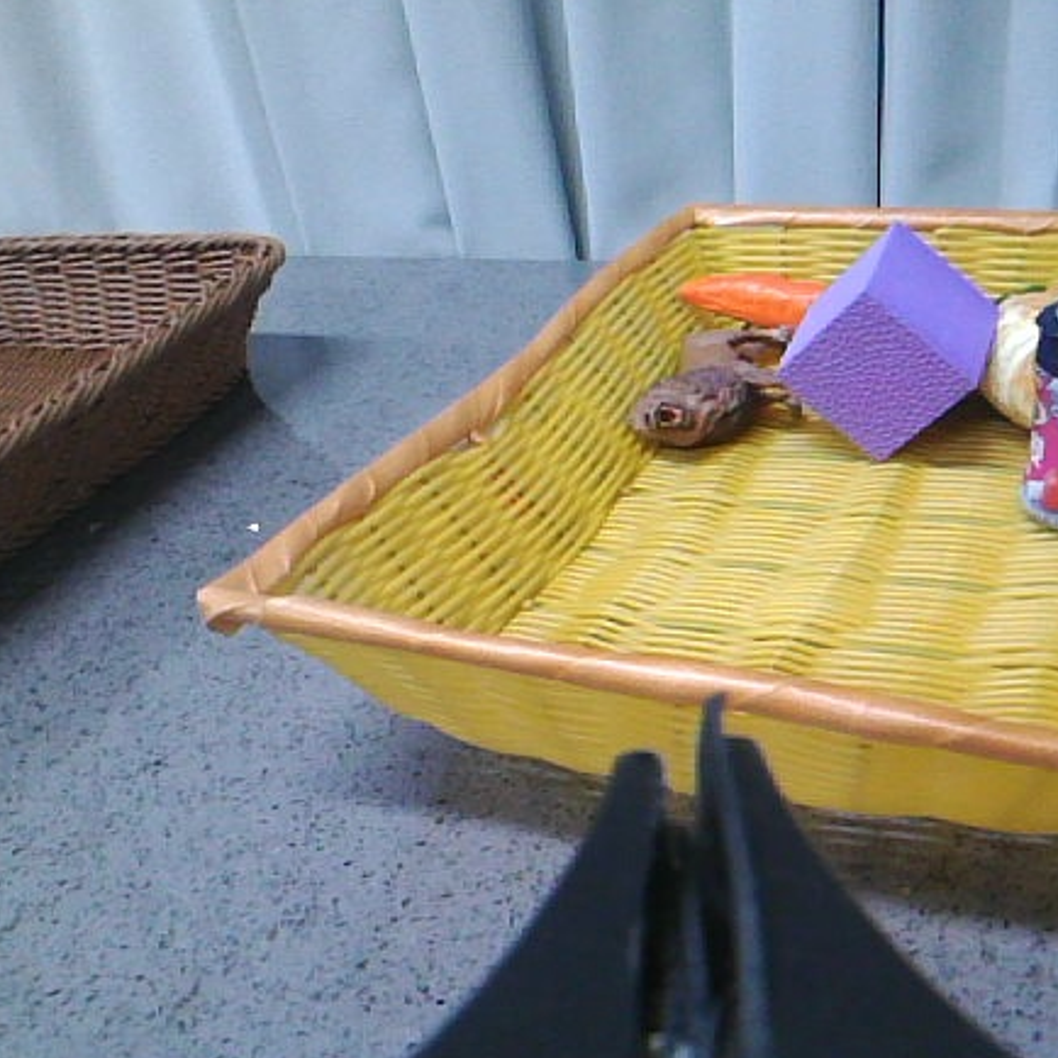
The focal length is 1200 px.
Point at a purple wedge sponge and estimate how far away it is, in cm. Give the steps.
Location: (888, 349)
Edge pixels: (824, 415), (963, 275)
Size in the image = √((963 − 824)² + (415 − 275)²) = 197 px
Actual size ≈ 7.9 cm
Depth = focal length × actual size / size in the image = 1200 × 7.9 / 197 = 48.1 cm
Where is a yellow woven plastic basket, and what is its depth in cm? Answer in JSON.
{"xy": [542, 581], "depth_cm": 44.0}
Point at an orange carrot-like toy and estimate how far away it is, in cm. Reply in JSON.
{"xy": [769, 301], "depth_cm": 56.0}
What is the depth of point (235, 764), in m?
0.39
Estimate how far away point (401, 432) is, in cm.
58.7
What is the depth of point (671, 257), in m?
0.59
